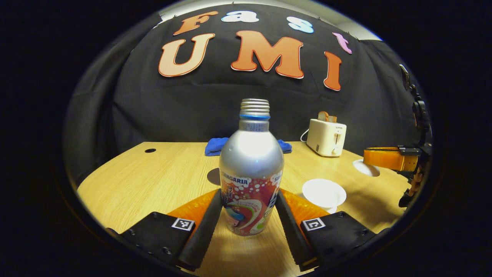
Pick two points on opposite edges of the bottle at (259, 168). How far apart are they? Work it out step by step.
Actual size ≈ 5.6 cm
Edges: (219, 161), (282, 173)
Size in pixels = √((282 − 219)² + (173 − 161)²) = 64 px
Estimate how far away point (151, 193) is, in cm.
17.7
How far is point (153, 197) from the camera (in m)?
0.17
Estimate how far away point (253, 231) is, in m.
0.11
